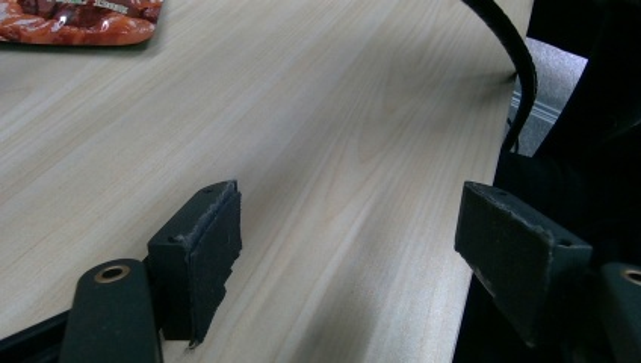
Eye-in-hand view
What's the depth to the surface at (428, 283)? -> 5.5 in
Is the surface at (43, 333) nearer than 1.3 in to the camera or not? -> no
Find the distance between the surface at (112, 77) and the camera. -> 7.0 in
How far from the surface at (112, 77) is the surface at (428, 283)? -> 7.6 in
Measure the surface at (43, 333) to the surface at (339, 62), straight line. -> 7.8 in
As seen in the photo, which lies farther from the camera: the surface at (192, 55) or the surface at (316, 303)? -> the surface at (192, 55)
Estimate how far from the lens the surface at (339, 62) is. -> 8.4 in
